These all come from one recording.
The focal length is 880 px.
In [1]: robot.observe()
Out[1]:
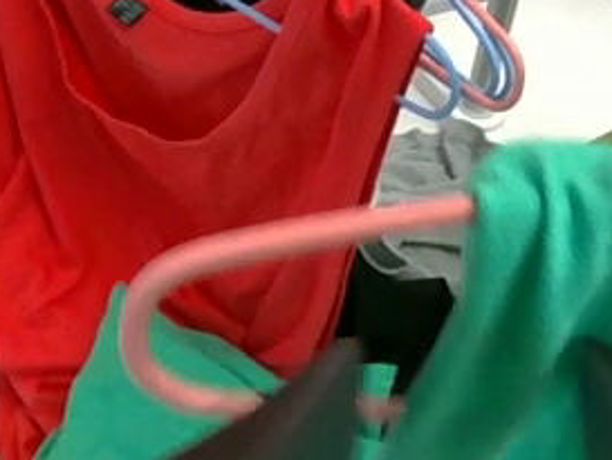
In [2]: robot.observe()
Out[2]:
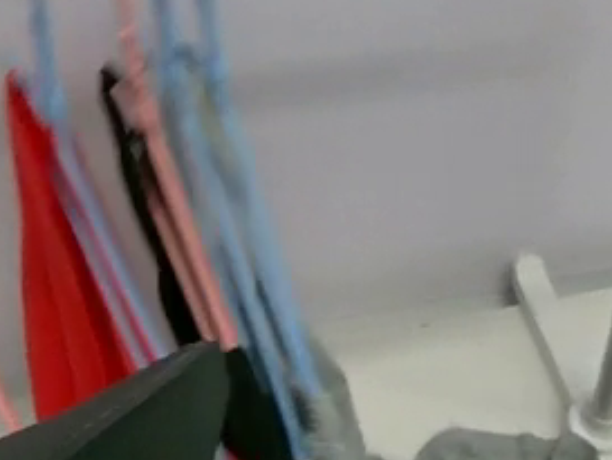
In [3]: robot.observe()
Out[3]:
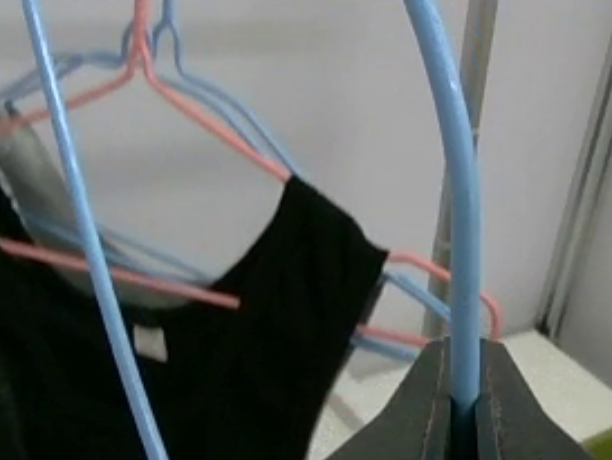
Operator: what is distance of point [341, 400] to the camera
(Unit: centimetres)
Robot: 88.2
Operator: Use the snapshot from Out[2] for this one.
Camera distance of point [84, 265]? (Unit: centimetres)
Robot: 51.9
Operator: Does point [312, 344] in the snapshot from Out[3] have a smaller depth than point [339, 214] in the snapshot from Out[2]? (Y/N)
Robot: Y
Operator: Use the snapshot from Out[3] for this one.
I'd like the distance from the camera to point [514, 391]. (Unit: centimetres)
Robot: 11.3
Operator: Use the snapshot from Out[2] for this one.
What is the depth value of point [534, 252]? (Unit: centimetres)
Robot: 80.7
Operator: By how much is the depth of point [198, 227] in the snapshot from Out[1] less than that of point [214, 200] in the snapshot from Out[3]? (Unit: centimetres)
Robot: 25.9
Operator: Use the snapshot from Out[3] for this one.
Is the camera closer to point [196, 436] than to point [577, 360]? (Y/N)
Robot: Y
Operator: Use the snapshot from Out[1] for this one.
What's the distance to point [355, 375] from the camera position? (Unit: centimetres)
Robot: 14.3
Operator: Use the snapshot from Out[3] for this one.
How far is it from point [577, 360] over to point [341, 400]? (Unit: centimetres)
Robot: 37.6
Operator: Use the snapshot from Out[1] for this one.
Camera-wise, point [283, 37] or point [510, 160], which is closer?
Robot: point [510, 160]
